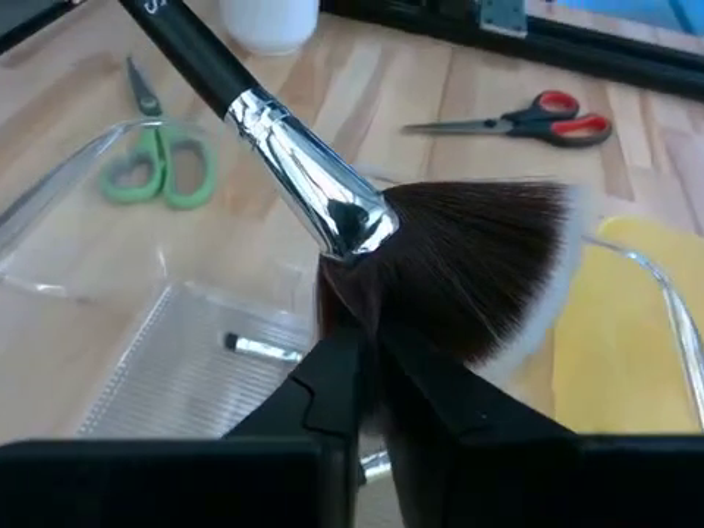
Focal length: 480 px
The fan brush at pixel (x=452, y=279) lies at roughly 106 mm from the camera.
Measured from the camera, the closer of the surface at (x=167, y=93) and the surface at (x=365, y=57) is the surface at (x=167, y=93).
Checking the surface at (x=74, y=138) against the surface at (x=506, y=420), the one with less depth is the surface at (x=506, y=420).
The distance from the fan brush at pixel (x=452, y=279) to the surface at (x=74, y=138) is 335 mm.
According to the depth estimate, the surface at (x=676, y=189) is 407 mm from the camera.
